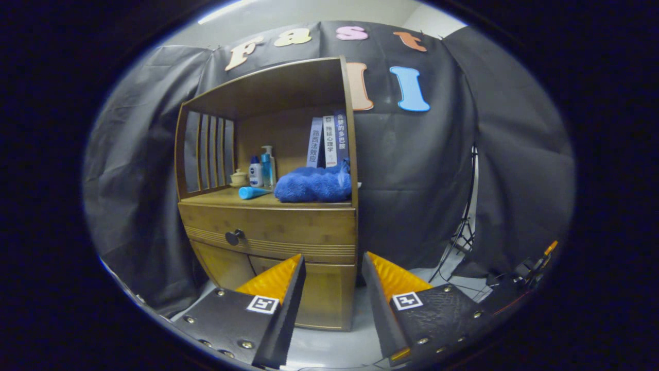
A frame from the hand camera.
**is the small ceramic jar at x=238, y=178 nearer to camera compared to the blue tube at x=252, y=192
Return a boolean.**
False

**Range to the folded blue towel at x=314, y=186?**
Approximately 32.4 cm.

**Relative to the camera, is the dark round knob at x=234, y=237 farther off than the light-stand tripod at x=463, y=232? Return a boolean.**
False

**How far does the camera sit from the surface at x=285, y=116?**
Approximately 66.0 cm.

